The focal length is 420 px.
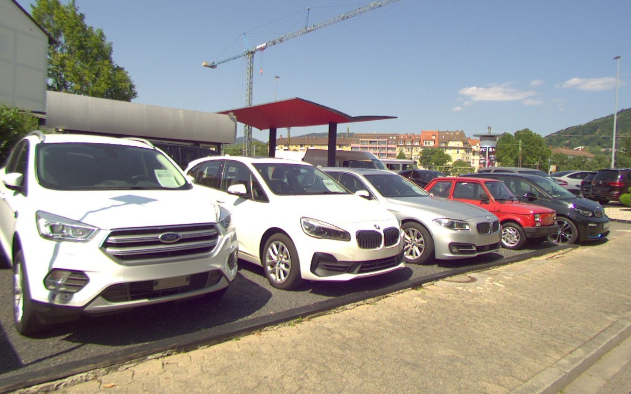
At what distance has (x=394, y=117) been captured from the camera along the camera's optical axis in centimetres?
2288

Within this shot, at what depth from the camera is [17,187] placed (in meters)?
3.87

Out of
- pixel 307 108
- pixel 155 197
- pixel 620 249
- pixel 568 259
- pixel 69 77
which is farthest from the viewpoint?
pixel 69 77

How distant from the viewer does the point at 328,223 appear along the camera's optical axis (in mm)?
4733

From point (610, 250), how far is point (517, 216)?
2521 millimetres

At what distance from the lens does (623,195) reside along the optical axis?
1698cm

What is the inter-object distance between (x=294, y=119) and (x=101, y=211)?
19.6 meters

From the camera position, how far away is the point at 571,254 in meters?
8.32

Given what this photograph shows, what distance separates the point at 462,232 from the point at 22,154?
6283 millimetres

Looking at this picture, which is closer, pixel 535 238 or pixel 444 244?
pixel 444 244

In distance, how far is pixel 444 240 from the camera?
6316mm

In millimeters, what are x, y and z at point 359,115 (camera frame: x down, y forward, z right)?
(-3860, 20840, 2172)

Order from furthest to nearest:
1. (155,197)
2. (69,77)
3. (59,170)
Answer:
(69,77)
(59,170)
(155,197)

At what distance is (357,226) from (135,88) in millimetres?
48207

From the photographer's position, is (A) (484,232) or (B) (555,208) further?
(B) (555,208)

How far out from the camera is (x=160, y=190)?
13.2 ft

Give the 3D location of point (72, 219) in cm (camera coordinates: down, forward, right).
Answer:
(16, 316, -183)

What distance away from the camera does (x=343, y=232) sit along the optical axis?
15.7 feet

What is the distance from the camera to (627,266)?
7.34 meters

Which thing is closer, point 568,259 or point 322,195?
point 322,195

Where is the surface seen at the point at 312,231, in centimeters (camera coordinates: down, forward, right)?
(36, 471, -4)

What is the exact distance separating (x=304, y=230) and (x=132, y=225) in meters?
1.99

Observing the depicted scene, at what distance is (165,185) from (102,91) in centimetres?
4205
